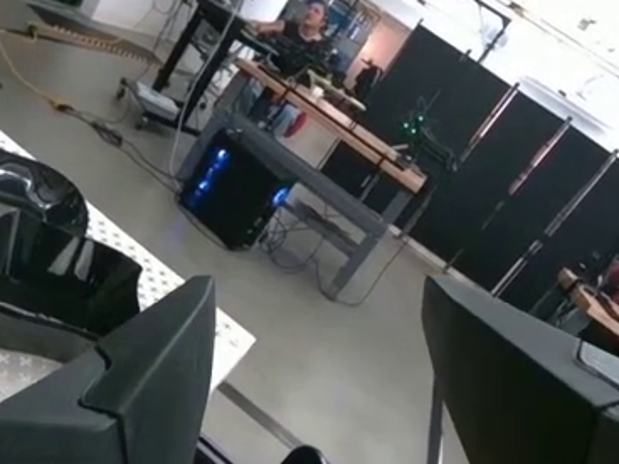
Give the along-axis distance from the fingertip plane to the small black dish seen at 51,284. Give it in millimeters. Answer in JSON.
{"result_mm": 197}

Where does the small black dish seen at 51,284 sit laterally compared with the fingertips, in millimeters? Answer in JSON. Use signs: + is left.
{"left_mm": 148}

